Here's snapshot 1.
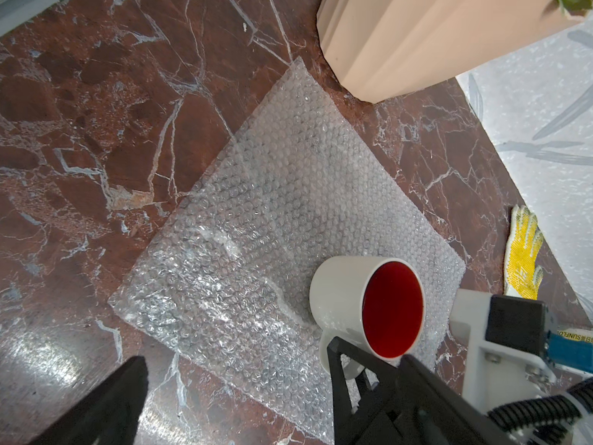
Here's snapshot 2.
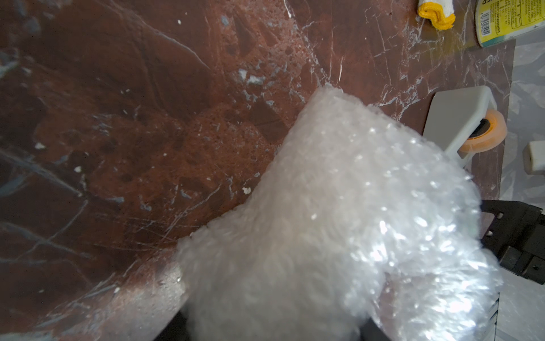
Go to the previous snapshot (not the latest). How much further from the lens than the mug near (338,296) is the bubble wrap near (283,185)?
about 3.7 cm
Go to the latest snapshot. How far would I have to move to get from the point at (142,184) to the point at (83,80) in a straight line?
about 5.2 cm
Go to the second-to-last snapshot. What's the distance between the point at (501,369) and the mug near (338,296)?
about 11.6 cm
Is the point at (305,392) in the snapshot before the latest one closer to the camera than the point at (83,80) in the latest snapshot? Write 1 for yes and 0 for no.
0
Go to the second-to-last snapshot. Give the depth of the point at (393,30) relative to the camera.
about 24.4 cm
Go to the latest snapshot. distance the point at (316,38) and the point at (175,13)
about 10.4 cm
